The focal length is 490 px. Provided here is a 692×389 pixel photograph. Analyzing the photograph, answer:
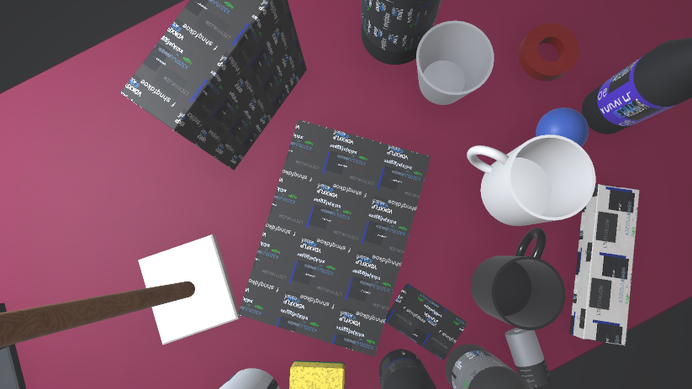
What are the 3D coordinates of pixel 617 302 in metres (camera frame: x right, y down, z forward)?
(0.304, 0.121, 0.552)

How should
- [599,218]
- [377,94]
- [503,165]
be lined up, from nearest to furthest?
[503,165]
[599,218]
[377,94]

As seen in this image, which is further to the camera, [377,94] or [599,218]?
[377,94]

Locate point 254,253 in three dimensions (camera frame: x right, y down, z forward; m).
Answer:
(-0.114, 0.073, 0.604)

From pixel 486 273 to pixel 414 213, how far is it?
10.5 centimetres

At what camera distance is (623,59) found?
0.62 meters

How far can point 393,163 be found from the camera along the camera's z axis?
0.58 meters

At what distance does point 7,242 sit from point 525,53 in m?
0.69

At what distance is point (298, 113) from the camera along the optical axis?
62.4cm

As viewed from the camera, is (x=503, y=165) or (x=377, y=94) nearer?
(x=503, y=165)

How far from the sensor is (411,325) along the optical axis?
589 millimetres

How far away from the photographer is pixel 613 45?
624 mm

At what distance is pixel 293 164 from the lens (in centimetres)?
58.7

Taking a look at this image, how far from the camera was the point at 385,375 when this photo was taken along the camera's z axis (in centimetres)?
51.0

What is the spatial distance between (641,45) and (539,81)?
13.7 cm

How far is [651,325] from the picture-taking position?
3.970 feet

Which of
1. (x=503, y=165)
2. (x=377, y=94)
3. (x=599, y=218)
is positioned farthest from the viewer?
(x=377, y=94)

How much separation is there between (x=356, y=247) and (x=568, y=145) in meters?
0.25

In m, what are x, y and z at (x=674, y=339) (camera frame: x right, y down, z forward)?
(0.803, 0.354, 1.205)

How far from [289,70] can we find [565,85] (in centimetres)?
34.5

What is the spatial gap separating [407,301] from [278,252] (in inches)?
6.53

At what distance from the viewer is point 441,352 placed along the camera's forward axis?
584 millimetres
